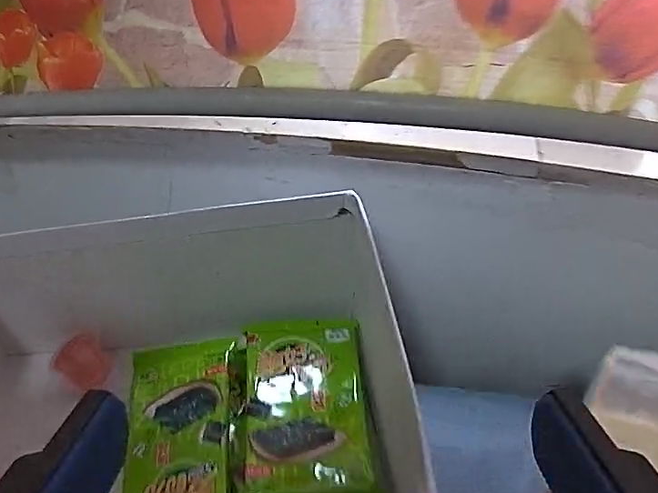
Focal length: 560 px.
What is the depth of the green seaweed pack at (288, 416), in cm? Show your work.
True span ≈ 7.7 cm
Endpoints: (235, 423), (366, 408)
Apparent span = √((366 - 235)² + (423 - 408)²) = 132 px
Distance = focal length · true span / apparent span = 560 · 7.7 / 132 = 32.7 cm
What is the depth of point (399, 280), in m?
0.423
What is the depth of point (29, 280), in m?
0.349
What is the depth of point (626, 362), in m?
0.211
